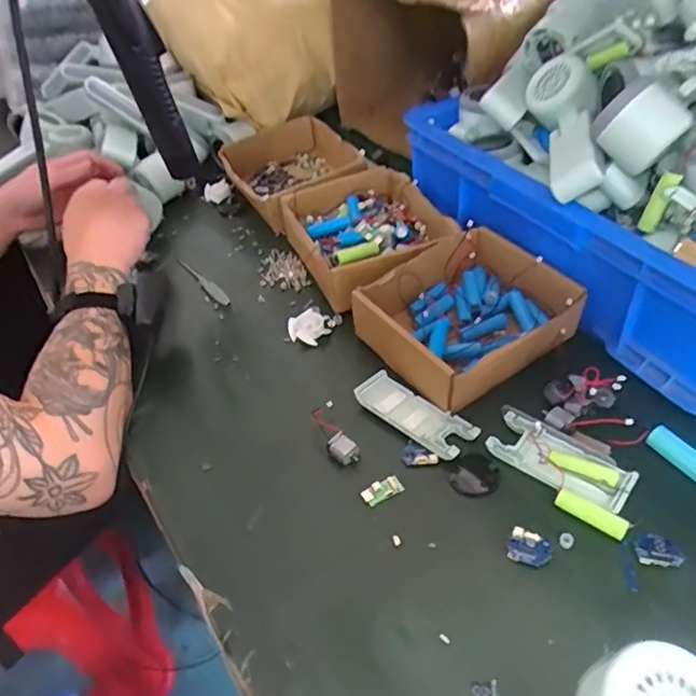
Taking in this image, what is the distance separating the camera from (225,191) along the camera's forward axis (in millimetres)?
790

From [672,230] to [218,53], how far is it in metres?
0.57

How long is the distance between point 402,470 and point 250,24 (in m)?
0.59

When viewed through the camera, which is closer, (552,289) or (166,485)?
(166,485)

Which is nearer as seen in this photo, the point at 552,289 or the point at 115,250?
the point at 552,289

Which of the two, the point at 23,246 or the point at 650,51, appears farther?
the point at 23,246

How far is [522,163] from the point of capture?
1.989 feet

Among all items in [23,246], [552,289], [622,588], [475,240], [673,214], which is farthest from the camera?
[23,246]

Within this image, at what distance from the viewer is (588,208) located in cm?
51.9

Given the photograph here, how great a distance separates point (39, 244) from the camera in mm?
734

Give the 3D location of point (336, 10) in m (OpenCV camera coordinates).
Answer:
(-0.014, -0.428, 0.778)

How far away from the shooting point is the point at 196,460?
0.51 metres

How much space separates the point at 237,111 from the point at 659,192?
1.751ft

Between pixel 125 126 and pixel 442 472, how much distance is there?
0.59m

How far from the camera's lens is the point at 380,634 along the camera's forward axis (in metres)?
0.40

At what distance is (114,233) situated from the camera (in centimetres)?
66.1

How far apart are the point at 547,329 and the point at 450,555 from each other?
20.9cm

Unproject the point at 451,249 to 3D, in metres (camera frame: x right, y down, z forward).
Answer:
(0.103, -0.098, 0.611)

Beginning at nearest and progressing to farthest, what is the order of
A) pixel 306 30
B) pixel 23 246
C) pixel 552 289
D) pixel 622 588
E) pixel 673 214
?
pixel 622 588, pixel 673 214, pixel 552 289, pixel 23 246, pixel 306 30

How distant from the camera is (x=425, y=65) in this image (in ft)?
3.02

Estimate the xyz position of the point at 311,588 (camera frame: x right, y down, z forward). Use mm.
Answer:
(-25, 164, 419)

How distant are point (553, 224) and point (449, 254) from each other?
0.12 m

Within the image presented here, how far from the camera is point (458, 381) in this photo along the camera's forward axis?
1.611ft
